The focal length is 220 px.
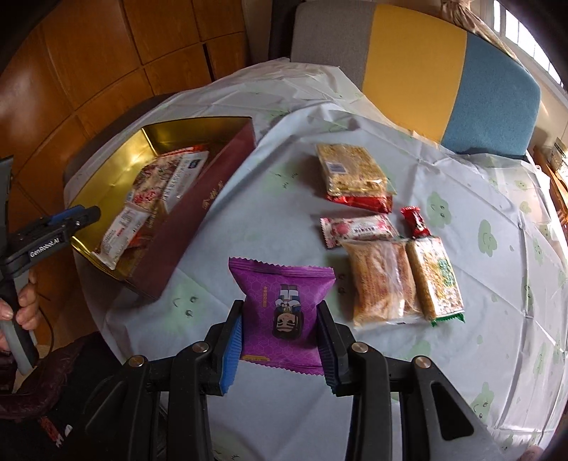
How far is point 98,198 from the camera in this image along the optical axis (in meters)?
0.304

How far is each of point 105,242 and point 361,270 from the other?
29.4cm

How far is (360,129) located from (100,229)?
46.2cm

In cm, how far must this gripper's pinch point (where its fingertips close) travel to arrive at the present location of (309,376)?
8.1

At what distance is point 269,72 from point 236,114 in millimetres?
388

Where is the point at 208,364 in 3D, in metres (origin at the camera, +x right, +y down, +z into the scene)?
(-0.027, 0.044, 0.071)

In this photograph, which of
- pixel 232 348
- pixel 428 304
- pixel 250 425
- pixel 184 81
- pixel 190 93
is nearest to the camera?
pixel 232 348

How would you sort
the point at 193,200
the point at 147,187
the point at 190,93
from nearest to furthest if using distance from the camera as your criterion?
the point at 193,200, the point at 147,187, the point at 190,93

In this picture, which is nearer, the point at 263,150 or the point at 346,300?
the point at 346,300

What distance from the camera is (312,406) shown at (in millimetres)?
145

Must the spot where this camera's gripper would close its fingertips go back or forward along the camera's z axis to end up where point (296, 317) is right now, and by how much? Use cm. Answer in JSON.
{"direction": "back", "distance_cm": 3.0}

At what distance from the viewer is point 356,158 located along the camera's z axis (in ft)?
0.813

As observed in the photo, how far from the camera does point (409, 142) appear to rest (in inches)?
12.12

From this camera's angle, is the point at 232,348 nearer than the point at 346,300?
Yes

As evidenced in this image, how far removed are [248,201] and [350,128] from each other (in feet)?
0.734

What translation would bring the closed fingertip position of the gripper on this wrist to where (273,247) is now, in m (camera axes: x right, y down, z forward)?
(-0.006, -0.037, 0.094)

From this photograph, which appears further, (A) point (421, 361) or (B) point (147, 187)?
(B) point (147, 187)

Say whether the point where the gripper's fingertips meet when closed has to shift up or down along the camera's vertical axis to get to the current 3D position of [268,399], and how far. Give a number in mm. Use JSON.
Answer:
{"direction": "down", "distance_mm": 91}

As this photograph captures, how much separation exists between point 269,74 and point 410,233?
0.682 metres

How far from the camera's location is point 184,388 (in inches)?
2.13

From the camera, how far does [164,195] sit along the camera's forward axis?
237 mm

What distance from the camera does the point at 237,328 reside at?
0.309 ft

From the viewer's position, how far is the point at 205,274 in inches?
8.29

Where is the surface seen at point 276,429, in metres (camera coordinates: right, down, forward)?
(-0.002, 0.152, 0.136)

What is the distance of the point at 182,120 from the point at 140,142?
127mm

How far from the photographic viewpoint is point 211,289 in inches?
7.96

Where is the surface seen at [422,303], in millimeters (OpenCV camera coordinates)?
(139, 54, 172)
